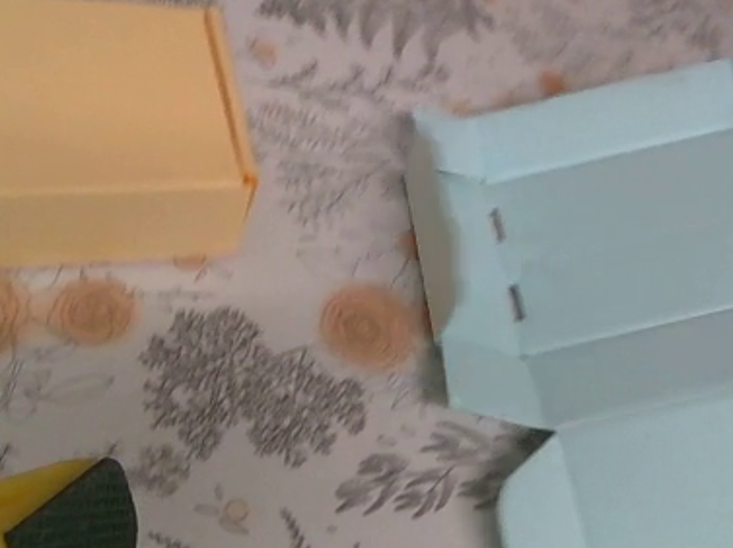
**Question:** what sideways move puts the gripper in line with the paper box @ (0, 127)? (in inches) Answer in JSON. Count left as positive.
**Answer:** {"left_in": 6.1}

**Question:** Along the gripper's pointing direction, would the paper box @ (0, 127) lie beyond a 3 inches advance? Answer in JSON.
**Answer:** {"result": true}

